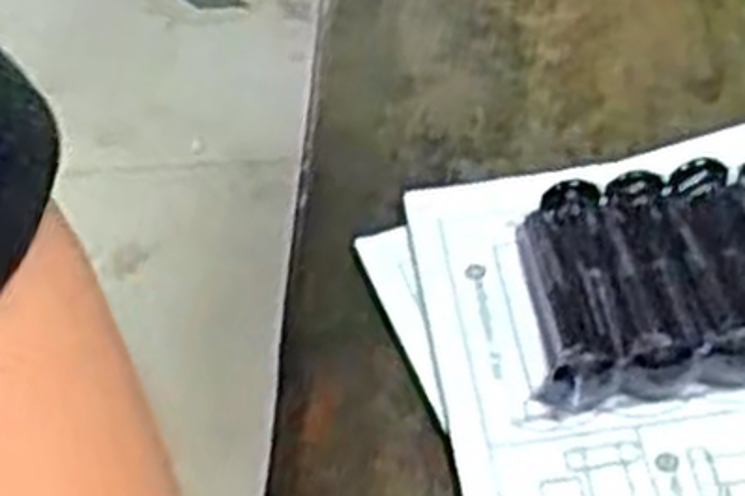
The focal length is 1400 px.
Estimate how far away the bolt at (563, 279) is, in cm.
39.9
